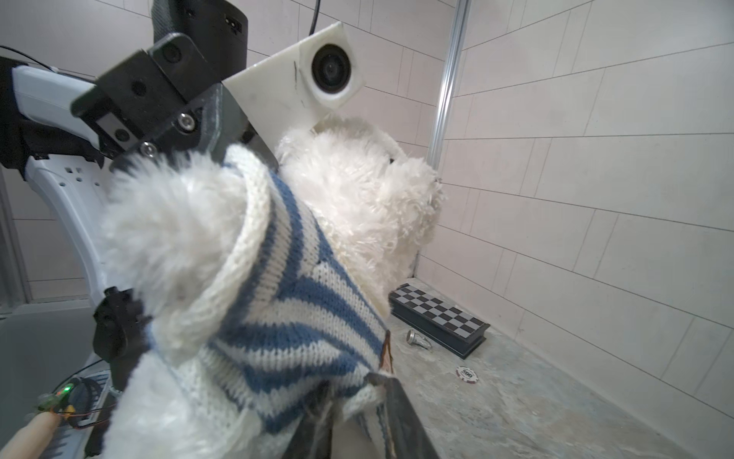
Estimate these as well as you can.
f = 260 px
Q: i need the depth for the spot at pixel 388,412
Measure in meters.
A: Around 0.077 meters.
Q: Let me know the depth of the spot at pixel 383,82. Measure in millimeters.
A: Maybe 761 millimeters.
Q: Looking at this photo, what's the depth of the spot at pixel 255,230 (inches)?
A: The depth is 2.5 inches.
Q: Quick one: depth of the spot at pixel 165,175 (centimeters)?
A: Estimated at 6.3 centimeters.
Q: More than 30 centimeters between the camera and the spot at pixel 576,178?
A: yes
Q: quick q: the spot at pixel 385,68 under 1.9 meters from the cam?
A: yes
